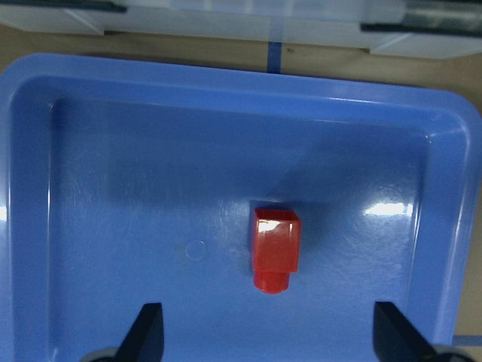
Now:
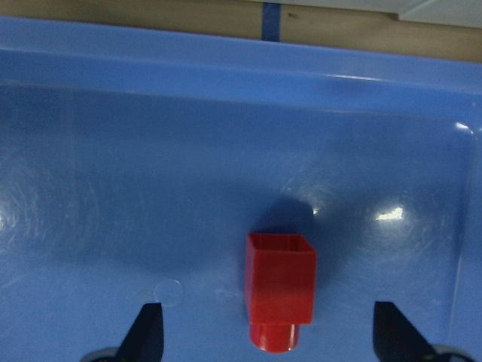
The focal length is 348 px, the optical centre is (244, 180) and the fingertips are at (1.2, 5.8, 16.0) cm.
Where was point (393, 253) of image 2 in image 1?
[364, 227]
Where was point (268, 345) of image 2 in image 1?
[266, 287]
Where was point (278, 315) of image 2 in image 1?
[273, 265]
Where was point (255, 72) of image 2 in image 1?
[260, 94]
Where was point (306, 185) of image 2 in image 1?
[299, 174]
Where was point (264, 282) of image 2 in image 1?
[264, 241]
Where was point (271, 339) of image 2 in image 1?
[268, 283]
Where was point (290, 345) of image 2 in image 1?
[282, 288]
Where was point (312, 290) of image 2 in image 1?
[298, 248]
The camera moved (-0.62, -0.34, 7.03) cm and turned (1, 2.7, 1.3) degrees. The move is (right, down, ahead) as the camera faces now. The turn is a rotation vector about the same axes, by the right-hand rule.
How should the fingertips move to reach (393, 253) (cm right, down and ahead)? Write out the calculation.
Same point in image 1: (364, 227)
Lens distortion: small
With the camera's turn undone = (364, 227) rotated by (-1, -2.7, -1.3) degrees = (347, 230)
Shift in x = 347 - 393 = -46 px
Pixels from centre = 347 - 244 = 103 px
Depth = (focal length · move right - pixels from centre · move ahead) / shift = (348 · (-0.62) - 103 · 7.03) / (-46) = (-215.76 - 724.09) / (-46) = -939.85 / (-46) = 20.4 cm
Right of the camera = (x - centre x) · depth / focal length = (393 - 244) · 20.4 / 348 = 8.7 cm
Down from the camera = (y - centre y) · depth / focal length = (253 - 180) · 20.4 / 348 = 4.3 cm
From the fingertips = (right, down, depth) - fingertips = (8.7, 4.3, 20.4) - (1.2, 5.8, 16.0) = (7.5, -1.5, 4.4) cm
Is that point where the fingertips would close? no
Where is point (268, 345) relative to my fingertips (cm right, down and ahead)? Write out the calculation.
Same point in image 1: (266, 287)
Lens distortion: small
With the camera's turn undone = (266, 287) rotated by (-1, -2.7, -1.3) degrees = (252, 293)
Shift in y = 293 - 345 = -52 px
Pixels from centre = 293 - 180 = 113 px
Depth = (focal length · move down - pixels from centre · move ahead) / shift = (348 · (-0.34) - 113 · 7.03) / (-52) = (-118.32 - 794.39) / (-52) = -912.71 / (-52) = 17.6 cm
Right of the camera = (x - centre x) · depth / focal length = (268 - 244) · 17.6 / 348 = 1.2 cm
Down from the camera = (y - centre y) · depth / focal length = (345 - 180) · 17.6 / 348 = 8.3 cm
From the fingertips = (right, down, depth) - fingertips = (1.2, 8.3, 17.6) - (1.2, 5.8, 16.0) = (0.0, 2.5, 1.6) cm
Is that point where the fingertips would close? no
